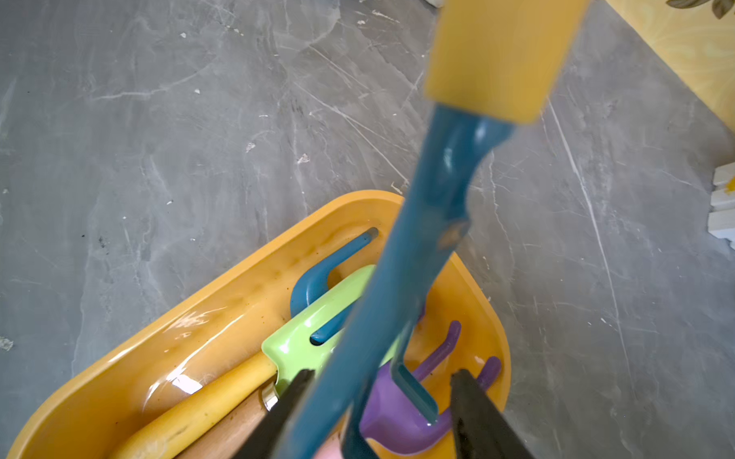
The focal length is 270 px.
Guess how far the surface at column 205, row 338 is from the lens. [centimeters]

19.7 cm

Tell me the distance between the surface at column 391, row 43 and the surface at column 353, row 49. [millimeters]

41 mm

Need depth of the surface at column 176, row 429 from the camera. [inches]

6.6 in

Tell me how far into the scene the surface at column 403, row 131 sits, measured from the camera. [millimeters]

261 mm

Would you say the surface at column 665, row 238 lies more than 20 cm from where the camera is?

yes

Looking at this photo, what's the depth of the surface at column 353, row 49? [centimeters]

26.6 cm

